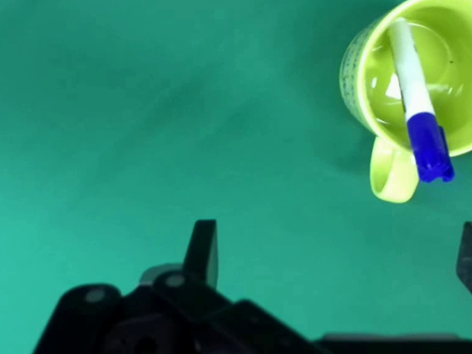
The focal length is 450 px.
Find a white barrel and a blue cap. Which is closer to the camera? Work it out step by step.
White barrel: at (409, 68), depth ≈ 26.7 cm
Blue cap: at (429, 146), depth ≈ 22.8 cm
Depths: 22.8 < 26.7
Closer: blue cap
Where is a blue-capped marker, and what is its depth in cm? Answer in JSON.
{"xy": [416, 98], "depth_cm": 25.0}
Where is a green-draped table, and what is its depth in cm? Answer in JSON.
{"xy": [334, 277], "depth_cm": 36.8}
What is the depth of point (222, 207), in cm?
35.8
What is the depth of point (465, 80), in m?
0.30
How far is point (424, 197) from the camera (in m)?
0.35
